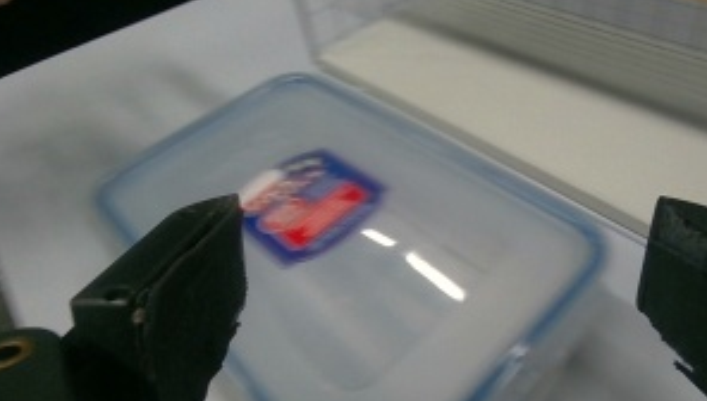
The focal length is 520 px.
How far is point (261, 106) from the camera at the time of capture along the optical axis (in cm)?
25.9

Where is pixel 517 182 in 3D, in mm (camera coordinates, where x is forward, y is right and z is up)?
(192, 62, 7)

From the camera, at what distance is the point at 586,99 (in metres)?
0.304

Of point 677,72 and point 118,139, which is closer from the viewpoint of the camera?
point 677,72

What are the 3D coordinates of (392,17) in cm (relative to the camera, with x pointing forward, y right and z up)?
(42.1, 3.3, 14.8)

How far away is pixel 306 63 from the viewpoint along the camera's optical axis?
41.8 centimetres

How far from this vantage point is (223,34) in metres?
0.481

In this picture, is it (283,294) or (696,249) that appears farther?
(283,294)

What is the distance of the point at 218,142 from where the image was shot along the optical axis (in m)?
0.243

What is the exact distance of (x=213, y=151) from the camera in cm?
23.7

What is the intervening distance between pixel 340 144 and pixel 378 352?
3.94 inches

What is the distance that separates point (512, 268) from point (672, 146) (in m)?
0.162

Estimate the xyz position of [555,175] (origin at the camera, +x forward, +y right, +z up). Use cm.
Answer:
(26.5, 10.6, 1.3)

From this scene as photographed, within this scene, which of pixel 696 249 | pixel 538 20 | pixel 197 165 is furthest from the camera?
pixel 538 20

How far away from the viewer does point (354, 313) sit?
16.2cm

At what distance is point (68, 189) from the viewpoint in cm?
35.0

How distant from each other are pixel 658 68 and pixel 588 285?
0.742ft

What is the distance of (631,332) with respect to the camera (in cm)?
21.0

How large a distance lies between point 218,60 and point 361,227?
0.313 meters

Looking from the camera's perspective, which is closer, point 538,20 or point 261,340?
point 261,340

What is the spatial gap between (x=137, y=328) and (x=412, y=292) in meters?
0.110

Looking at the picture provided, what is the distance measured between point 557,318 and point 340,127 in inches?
4.96

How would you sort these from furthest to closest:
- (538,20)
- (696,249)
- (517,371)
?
(538,20), (517,371), (696,249)
